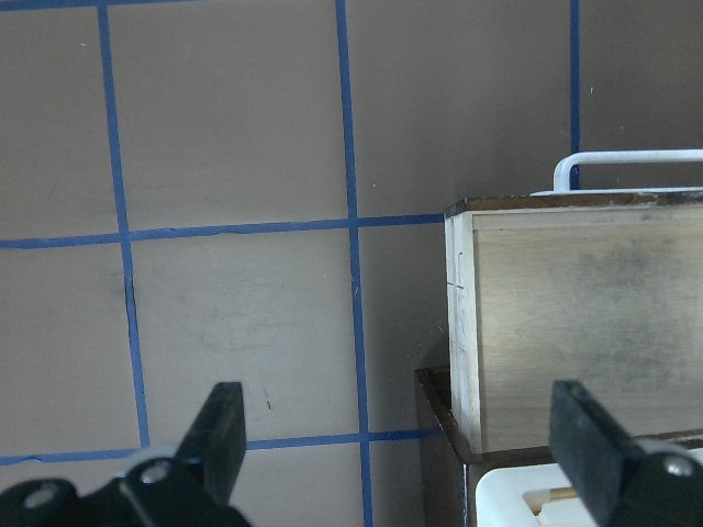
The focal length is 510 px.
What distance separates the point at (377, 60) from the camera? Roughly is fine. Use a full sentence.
In camera coordinates, the point at (377, 60) has a depth of 53 centimeters.
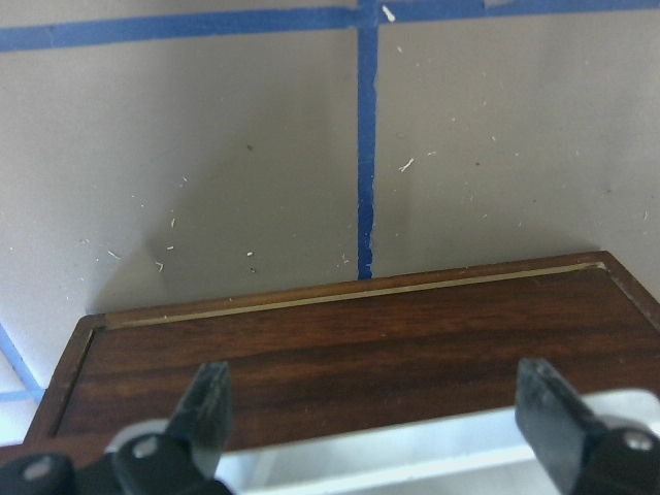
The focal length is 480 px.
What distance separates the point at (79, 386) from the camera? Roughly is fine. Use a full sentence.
In camera coordinates, the point at (79, 386) has a depth of 26 centimeters.
